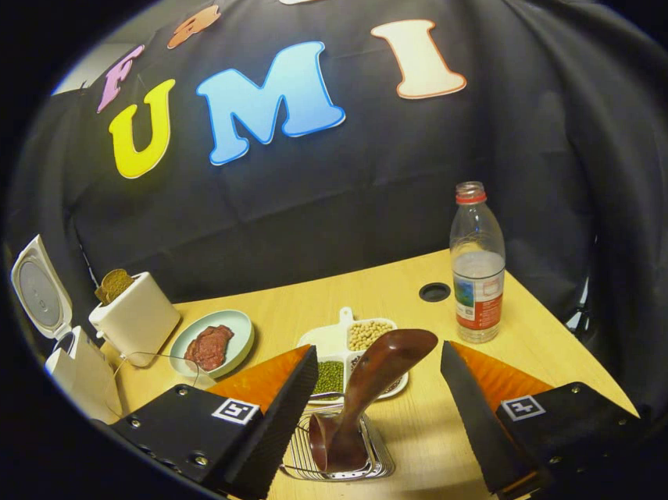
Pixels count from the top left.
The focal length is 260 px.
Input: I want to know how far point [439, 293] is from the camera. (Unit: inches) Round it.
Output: 15in from the camera.
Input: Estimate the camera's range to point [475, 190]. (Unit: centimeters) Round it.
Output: Depth: 20cm.
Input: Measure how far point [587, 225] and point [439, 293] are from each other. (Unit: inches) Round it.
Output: About 18in.
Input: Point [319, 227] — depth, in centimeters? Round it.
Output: Around 57cm.
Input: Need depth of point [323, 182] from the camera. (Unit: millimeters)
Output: About 528mm.
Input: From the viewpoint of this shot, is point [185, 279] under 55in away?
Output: Yep.
